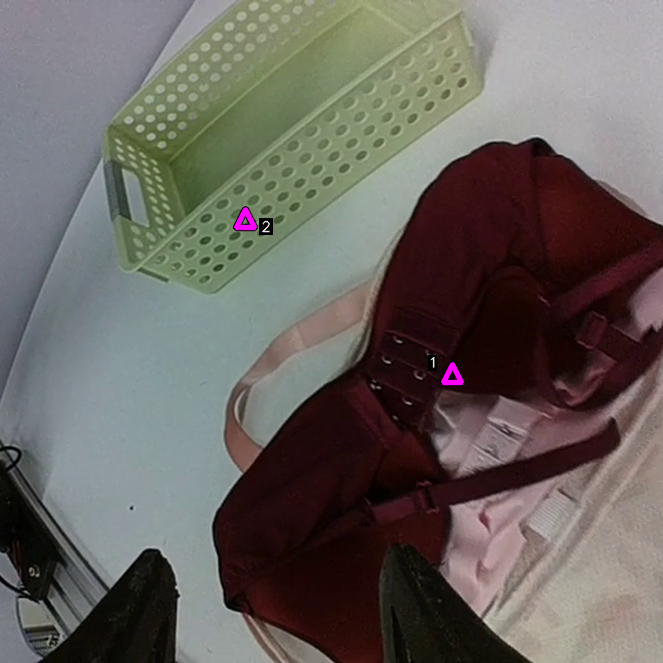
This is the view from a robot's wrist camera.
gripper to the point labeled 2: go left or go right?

left

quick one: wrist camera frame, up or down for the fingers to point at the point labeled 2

up

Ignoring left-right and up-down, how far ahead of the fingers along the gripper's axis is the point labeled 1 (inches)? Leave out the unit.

4.6

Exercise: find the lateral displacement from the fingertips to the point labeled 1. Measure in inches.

3.2 to the right

